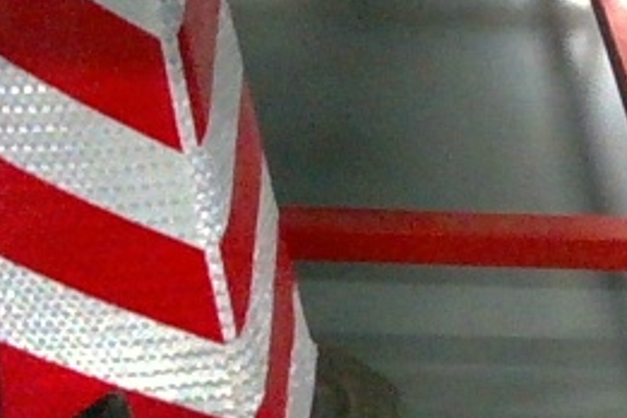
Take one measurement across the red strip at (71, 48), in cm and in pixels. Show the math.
Real span: about 5.3 cm
Edge pixels: (50, 83), (98, 5)
Span in pixels = sqrt((98 - 50)^2 + (83 - 5)^2) = 92 px
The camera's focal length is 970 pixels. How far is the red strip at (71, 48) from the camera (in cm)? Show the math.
Distance = focal length * real span / span in pixels = 970 * 5.3 / 92 = 55.9 cm
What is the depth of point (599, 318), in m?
1.019
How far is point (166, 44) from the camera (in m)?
0.531
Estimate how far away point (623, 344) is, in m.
0.981
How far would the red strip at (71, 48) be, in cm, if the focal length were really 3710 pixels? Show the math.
Distance = focal length * real span / span in pixels = 3710 * 5.3 / 92 = 213.7 cm
